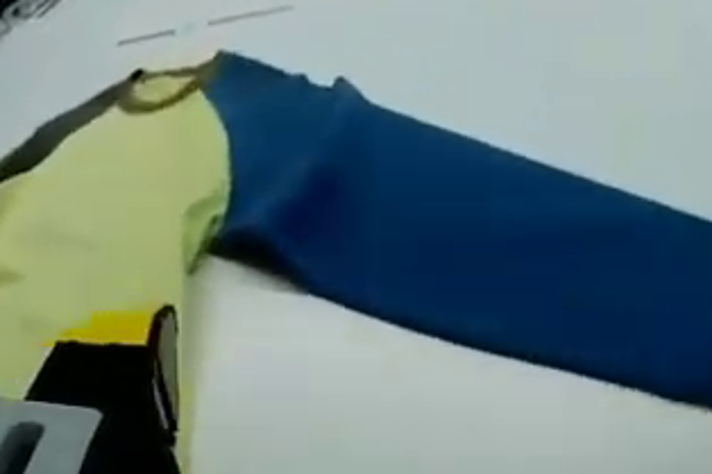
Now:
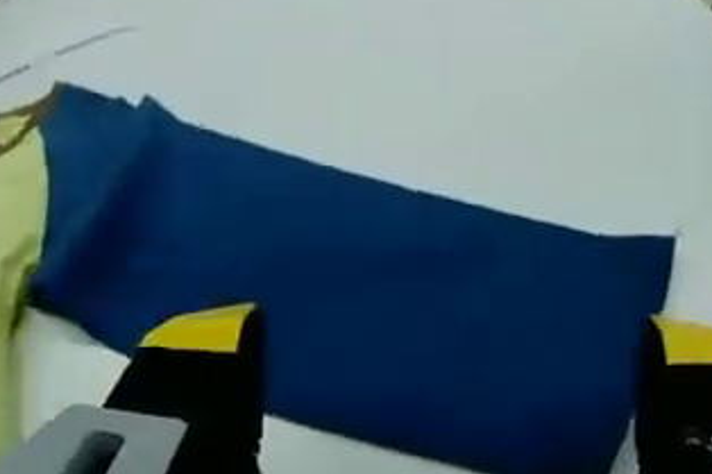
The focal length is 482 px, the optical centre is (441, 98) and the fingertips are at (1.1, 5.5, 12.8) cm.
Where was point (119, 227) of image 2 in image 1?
[321, 192]
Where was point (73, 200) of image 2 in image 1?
[261, 163]
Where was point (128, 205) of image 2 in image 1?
[328, 173]
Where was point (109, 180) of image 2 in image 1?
[305, 149]
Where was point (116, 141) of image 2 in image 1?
[304, 115]
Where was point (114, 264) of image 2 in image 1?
[315, 223]
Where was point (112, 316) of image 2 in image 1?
[314, 269]
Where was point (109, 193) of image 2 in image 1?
[309, 162]
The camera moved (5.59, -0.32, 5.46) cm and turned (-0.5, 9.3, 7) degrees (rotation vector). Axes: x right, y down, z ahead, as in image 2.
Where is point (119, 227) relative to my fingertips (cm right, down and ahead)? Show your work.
In image 1: (321, 192)
Lens distortion: too large to triangulate
Estimated depth ~ 18.8 cm
Right of the camera ~ -15.5 cm
Down from the camera ~ 6.2 cm
From the fingertips = (right, down, depth) - fingertips = (-15.5, 6.2, 18.8) - (1.1, 5.5, 12.8) = (-16.6, 0.7, 6.0) cm
Would the fingertips close on that exact spot? no
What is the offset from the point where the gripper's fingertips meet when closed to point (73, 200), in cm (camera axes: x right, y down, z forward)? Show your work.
In image 1: (261, 163)
Lens distortion: too large to triangulate
Estimated depth ~ 21.5 cm
Right of the camera ~ -21.3 cm
Down from the camera ~ 5.9 cm
From the fingertips = (right, down, depth) - fingertips = (-21.3, 5.9, 21.5) - (1.1, 5.5, 12.8) = (-22.4, 0.4, 8.7) cm
Would the fingertips close on that exact spot? no
